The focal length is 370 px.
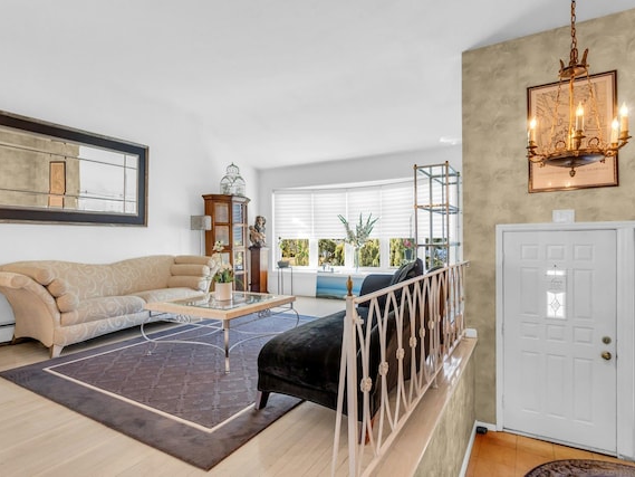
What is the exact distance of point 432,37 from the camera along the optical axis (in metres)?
3.32

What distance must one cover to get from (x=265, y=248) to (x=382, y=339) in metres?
5.97

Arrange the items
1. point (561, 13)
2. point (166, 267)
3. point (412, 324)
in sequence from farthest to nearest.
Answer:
point (166, 267) → point (561, 13) → point (412, 324)

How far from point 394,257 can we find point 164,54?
5048 mm

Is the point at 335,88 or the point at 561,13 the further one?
the point at 335,88

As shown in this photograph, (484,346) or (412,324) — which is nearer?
(412,324)

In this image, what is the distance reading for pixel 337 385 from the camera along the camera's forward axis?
6.75ft

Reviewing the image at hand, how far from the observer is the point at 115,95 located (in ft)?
16.9

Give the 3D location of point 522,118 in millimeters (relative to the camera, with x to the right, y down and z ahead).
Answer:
(1765, -1026, 3152)

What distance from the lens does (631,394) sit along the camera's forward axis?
8.89 feet

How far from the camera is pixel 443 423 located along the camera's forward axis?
2.08 meters

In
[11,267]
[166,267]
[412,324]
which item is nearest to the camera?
[412,324]

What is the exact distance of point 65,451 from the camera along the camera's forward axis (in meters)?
2.06

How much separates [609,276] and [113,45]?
501cm

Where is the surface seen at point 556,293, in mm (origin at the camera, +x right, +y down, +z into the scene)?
(1961, 449, 3011)

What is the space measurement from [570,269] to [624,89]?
1428 millimetres

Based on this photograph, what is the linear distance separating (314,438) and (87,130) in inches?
188

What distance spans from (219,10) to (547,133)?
9.65ft

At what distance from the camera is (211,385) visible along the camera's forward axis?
294 centimetres

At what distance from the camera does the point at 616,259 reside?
2775mm

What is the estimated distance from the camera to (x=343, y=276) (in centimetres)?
722

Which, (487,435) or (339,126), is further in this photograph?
(339,126)

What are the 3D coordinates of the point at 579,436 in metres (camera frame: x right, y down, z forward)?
(2.06, 1.55, 2.88)
